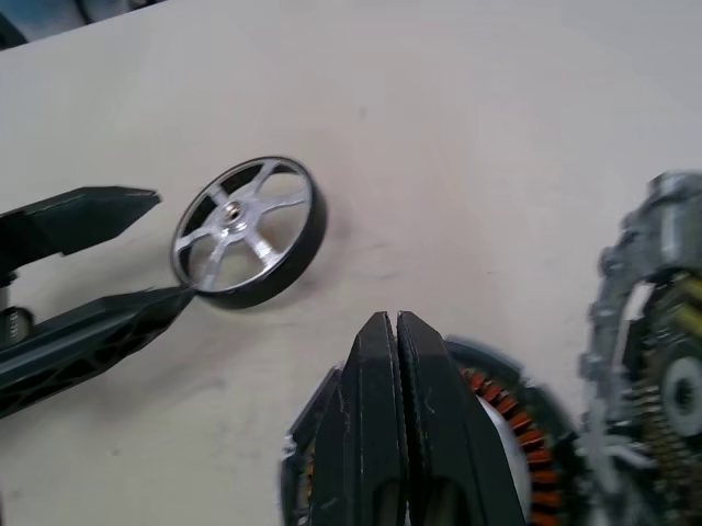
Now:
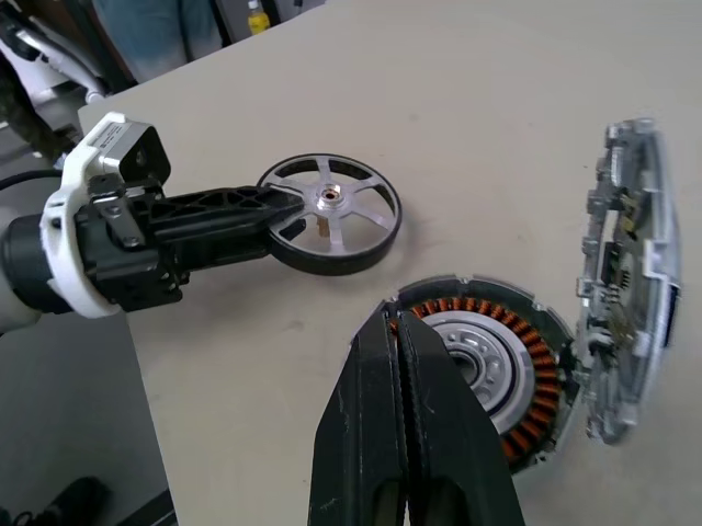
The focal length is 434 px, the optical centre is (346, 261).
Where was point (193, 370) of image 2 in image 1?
[74, 451]
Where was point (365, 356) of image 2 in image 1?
on the gripper
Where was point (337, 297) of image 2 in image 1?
[270, 346]
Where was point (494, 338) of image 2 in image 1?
hidden
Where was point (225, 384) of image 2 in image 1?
[118, 471]
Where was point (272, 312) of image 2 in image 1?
[186, 366]
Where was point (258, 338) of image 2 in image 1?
[166, 402]
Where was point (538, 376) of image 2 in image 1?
[532, 479]
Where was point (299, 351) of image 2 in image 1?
[221, 422]
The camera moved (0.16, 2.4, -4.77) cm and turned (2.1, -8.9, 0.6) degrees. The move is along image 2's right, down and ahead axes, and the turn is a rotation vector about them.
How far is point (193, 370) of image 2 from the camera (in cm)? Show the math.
Match in image 1: (74, 451)
Lens distortion: small
Without the rotation = (74, 451) rotated by (-2.1, 8.9, -0.6) degrees = (159, 457)
Disparity in y = 457 - 370 = 87 px
Pixels from centre = 457 - 261 = 196 px
Depth = (focal length * move down - pixels from centre * move ahead) / disparity = (434 * 2.4 - 196 * (-4.77)) / 87 = (1041.6 - (-934.92)) / 87 = 1976.52 / 87 = 22.7 cm
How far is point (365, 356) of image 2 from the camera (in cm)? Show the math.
Match in image 1: it moves with the camera, so can't triangulate
Depth ~ 7.7 cm
